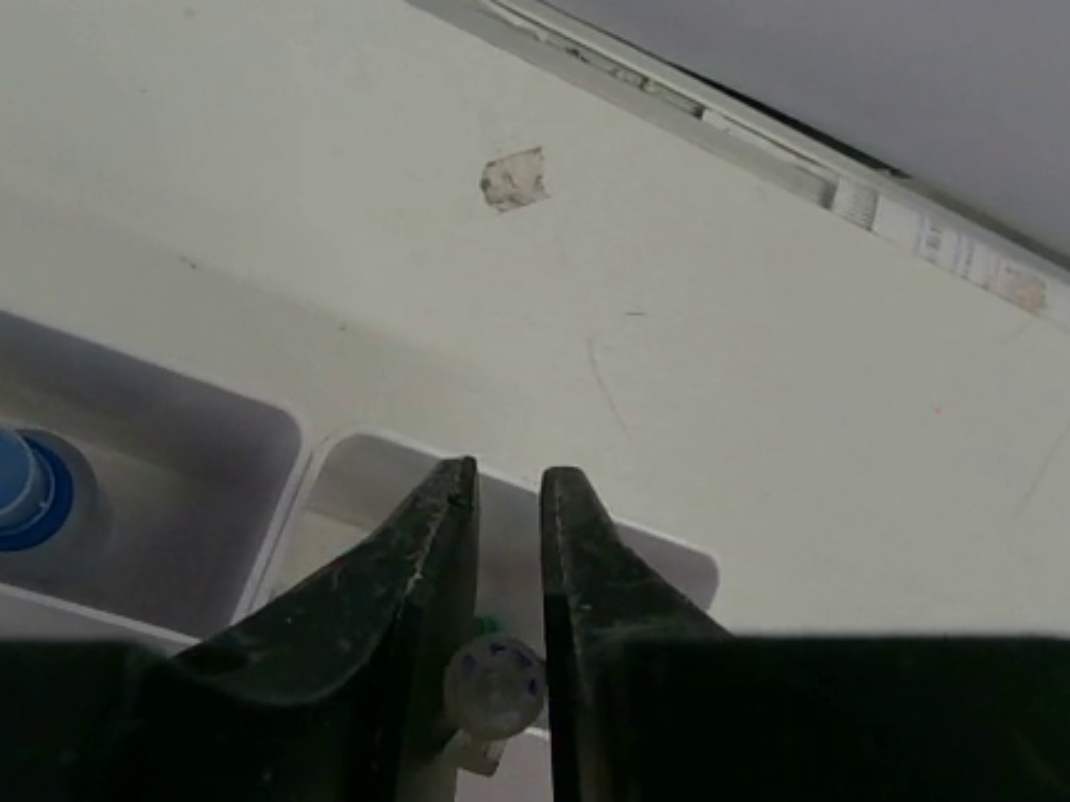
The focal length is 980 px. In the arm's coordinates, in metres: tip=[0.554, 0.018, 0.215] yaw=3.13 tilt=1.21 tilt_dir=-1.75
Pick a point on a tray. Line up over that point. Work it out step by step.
Tray: pixel (167, 480)
Spot straight below the gripper: (302, 581)
Offset right in the image: about -0.044 m
Offset up in the image: about 0.028 m
Image right, in the arm's axes = (cos(yaw), sin(yaw)) = (cos(3.13), sin(3.13)) = (-1.000, 0.012)
Image up, in the arm's axes = (-sin(yaw), cos(yaw)) = (-0.012, -1.000)
Move = offset right * image right + offset up * image up = -0.044 * (-1.000, 0.012) + 0.028 * (-0.012, -1.000) = (0.044, -0.029) m
Goal = tip + move = (0.554, 0.018) + (0.044, -0.029) = (0.598, -0.011) m
Distance to move = sqrt(0.044^2 + (-0.029)^2) = 0.053 m
Lined up before moving (within 0.02 m)? 0.053 >= 0.02, so no
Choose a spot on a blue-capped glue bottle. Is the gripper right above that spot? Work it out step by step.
Blue-capped glue bottle: pixel (1, 482)
Spot straight below the gripper: (302, 581)
Offset right in the image: about -0.075 m
Offset up in the image: about 0.004 m
Image right, in the arm's axes = (cos(yaw), sin(yaw)) = (cos(3.13), sin(3.13)) = (-1.000, 0.012)
Image up, in the arm's axes = (-sin(yaw), cos(yaw)) = (-0.012, -1.000)
Move = offset right * image right + offset up * image up = -0.075 * (-1.000, 0.012) + 0.004 * (-0.012, -1.000) = (0.075, -0.005) m
Goal = tip + move = (0.554, 0.018) + (0.075, -0.005) = (0.629, 0.013) m
Distance to move = sqrt(0.075^2 + (-0.005)^2) = 0.075 m
Lined up (within 0.02 m)? 0.075 >= 0.02, so no
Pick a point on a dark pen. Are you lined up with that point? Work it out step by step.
Dark pen: pixel (492, 689)
Spot straight below the gripper: (302, 581)
Offset right in the image: about -0.016 m (as if seen from straight overhead; perspective puts the point's pixel right of the landing spot)
Offset up in the image: about -0.029 m
Image right, in the arm's axes = (cos(yaw), sin(yaw)) = (cos(3.13), sin(3.13)) = (-1.000, 0.012)
Image up, in the arm's axes = (-sin(yaw), cos(yaw)) = (-0.012, -1.000)
Move = offset right * image right + offset up * image up = -0.016 * (-1.000, 0.012) + (-0.029) * (-0.012, -1.000) = (0.016, 0.029) m
Goal = tip + move = (0.554, 0.018) + (0.016, 0.029) = (0.570, 0.047) m
Distance to move = sqrt(0.016^2 + 0.029^2) = 0.033 m
Lined up (within 0.02 m)? 0.033 >= 0.02, so no
